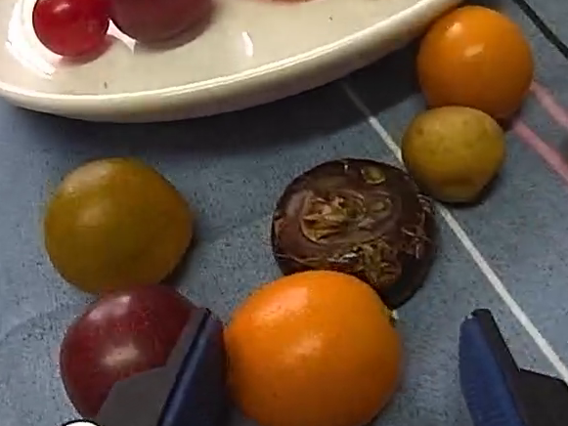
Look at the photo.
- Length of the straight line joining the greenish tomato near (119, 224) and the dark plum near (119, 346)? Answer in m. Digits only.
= 0.038
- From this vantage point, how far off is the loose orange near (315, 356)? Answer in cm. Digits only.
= 11.4
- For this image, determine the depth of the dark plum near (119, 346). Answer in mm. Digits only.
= 117
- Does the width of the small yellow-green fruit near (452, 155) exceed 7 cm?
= No
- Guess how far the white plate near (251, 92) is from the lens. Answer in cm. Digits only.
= 16.1
